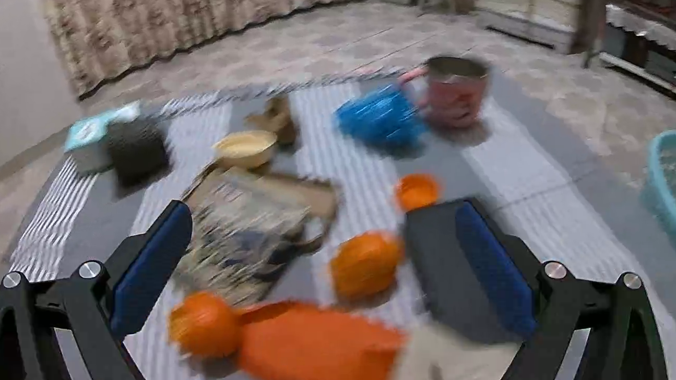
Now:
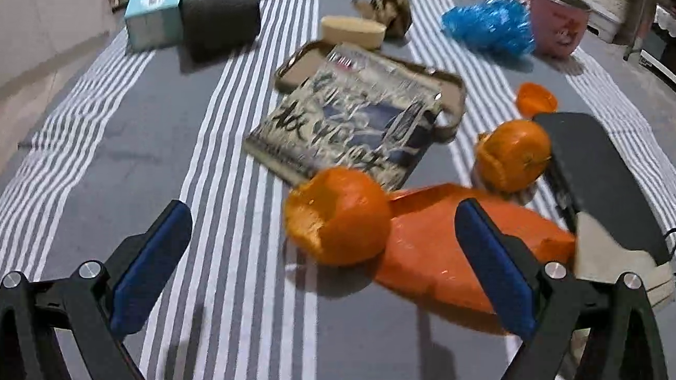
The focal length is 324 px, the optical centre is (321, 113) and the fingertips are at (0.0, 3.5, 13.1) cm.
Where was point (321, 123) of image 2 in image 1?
[204, 249]
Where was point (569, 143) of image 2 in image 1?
[436, 239]
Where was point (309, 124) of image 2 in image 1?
[195, 250]
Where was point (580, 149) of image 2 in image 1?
[448, 244]
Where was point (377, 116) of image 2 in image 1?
[247, 239]
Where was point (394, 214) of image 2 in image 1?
[245, 323]
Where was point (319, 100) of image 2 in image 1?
[203, 228]
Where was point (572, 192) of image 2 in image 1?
[426, 293]
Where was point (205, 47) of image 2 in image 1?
[132, 173]
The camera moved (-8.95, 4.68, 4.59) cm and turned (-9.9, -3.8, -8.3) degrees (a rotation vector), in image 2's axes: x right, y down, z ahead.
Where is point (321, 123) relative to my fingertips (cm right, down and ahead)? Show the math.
In image 1: (204, 249)
Lens distortion: too large to triangulate
Estimated depth ~ 20.1 cm
Right of the camera = (x - centre x) * depth / focal length = (321 - 321) * 20.1 / 324 = 0.0 cm
Down from the camera = (y - centre y) * depth / focal length = (123 - 113) * 20.1 / 324 = 0.6 cm
Offset = (right, down, depth) - fingertips = (0.0, 0.6, 20.1) - (0.0, 3.5, 13.1) = (0.0, -2.9, 7.0) cm
Is that point where the fingertips would close? no
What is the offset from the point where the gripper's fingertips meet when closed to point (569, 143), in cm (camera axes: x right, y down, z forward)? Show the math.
In image 1: (436, 239)
Lens distortion: too large to triangulate
Estimated depth ~ 18.2 cm
Right of the camera ~ 18.0 cm
Down from the camera ~ 2.2 cm
Offset = (right, down, depth) - fingertips = (18.0, 2.2, 18.2) - (0.0, 3.5, 13.1) = (18.0, -1.3, 5.1) cm
Is that point where the fingertips would close? no
